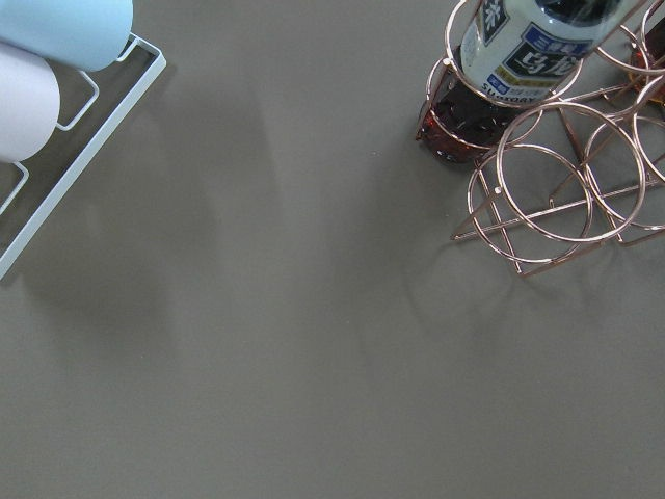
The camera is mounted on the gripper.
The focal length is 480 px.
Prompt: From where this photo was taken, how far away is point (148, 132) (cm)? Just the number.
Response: 40.7

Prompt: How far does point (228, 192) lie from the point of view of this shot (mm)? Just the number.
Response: 396

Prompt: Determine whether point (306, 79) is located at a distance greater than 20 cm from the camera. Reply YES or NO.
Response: YES

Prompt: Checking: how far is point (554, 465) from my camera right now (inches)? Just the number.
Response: 13.9

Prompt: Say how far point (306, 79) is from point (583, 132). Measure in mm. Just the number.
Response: 243

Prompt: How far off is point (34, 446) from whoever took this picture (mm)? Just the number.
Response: 350

